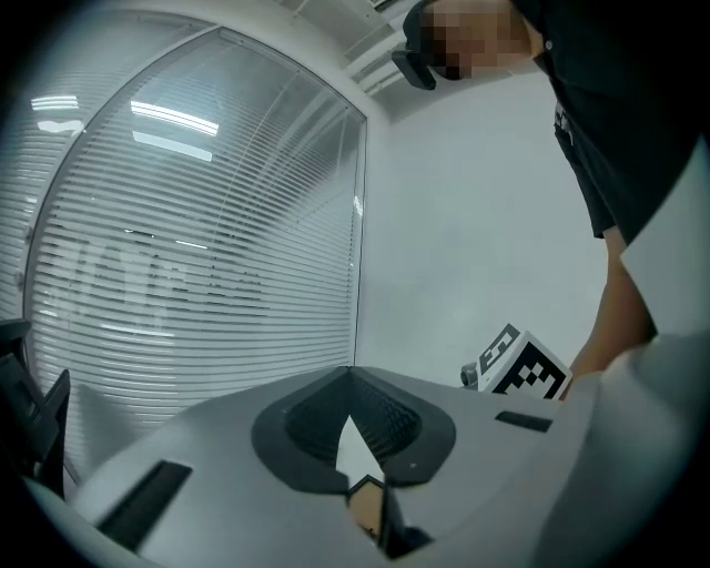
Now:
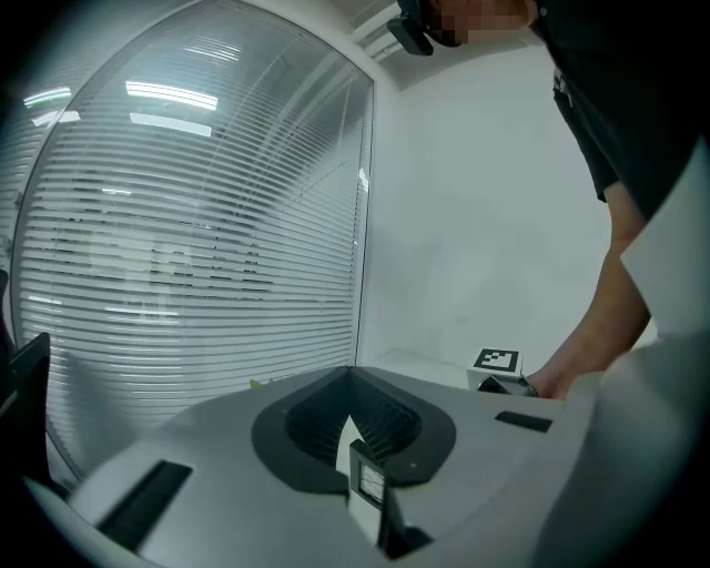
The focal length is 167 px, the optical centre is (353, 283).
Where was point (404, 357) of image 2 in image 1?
hidden
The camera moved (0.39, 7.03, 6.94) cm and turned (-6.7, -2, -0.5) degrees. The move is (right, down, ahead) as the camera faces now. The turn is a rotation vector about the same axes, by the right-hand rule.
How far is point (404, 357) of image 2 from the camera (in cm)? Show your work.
Match in image 1: hidden, so can't triangulate
Estimated depth ≈ 64.5 cm
